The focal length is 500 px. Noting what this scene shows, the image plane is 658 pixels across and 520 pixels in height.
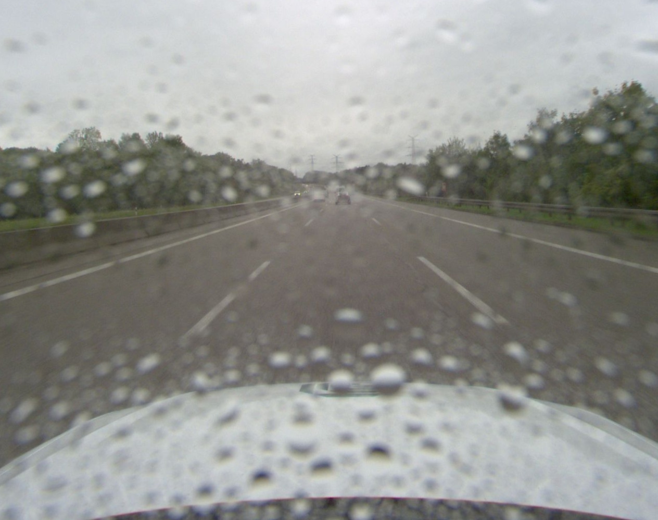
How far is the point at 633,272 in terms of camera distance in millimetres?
9162

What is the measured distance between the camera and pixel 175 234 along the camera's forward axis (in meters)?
20.5

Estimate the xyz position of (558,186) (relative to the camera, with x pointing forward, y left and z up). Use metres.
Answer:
(28.89, -13.36, 4.23)

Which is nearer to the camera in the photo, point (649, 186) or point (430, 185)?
point (649, 186)

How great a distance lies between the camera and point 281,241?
1659cm

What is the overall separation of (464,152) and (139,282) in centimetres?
5913

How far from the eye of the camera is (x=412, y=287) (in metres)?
8.18

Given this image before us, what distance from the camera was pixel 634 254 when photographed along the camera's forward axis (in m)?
11.6

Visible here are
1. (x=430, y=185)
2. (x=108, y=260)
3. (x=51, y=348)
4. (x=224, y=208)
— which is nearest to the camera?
(x=51, y=348)

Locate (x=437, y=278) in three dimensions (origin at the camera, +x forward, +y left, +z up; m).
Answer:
(9.00, -1.90, -0.29)

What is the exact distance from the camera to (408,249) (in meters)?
13.6

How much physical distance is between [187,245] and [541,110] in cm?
3754

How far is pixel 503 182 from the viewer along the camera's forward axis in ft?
145

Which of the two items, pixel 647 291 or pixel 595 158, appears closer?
pixel 647 291

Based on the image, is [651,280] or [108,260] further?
[108,260]

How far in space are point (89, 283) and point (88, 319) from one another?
301 cm

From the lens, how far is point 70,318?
6625 mm

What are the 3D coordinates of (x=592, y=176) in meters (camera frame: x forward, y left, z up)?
(26.13, -13.92, 4.37)

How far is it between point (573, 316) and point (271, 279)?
16.4ft

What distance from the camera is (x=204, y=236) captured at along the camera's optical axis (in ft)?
62.1

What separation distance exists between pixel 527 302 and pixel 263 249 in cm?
851

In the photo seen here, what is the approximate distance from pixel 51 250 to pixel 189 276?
571 centimetres

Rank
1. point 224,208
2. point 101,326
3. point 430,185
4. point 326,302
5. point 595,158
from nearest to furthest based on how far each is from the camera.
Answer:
point 101,326 → point 326,302 → point 595,158 → point 224,208 → point 430,185
